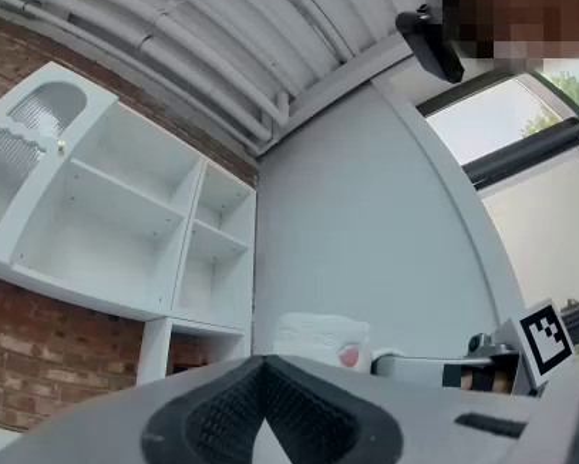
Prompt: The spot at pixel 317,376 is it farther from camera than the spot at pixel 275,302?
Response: No.

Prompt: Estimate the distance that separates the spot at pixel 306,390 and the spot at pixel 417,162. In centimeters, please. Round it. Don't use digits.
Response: One hundred fifteen centimetres.

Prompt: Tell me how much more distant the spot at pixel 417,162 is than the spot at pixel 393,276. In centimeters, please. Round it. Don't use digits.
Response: Thirteen centimetres.

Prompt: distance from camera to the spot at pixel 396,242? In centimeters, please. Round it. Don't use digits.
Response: Eighty-nine centimetres.

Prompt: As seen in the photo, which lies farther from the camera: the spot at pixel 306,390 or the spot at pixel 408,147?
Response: The spot at pixel 408,147.

